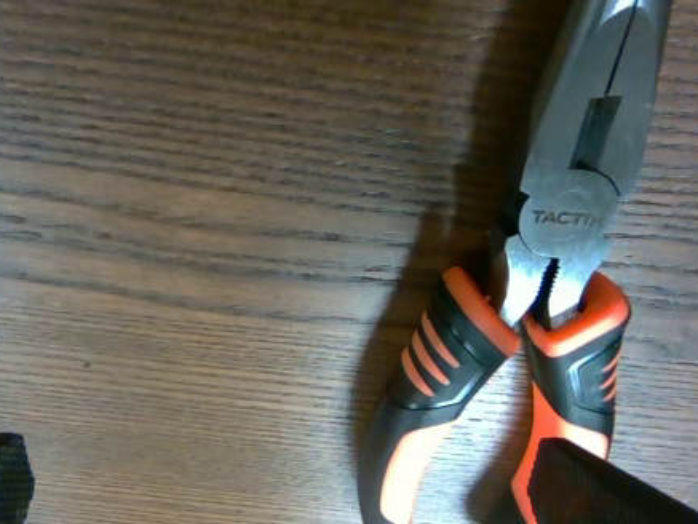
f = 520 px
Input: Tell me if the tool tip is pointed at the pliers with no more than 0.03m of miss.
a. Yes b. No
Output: b
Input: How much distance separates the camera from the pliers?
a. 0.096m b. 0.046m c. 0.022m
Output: a
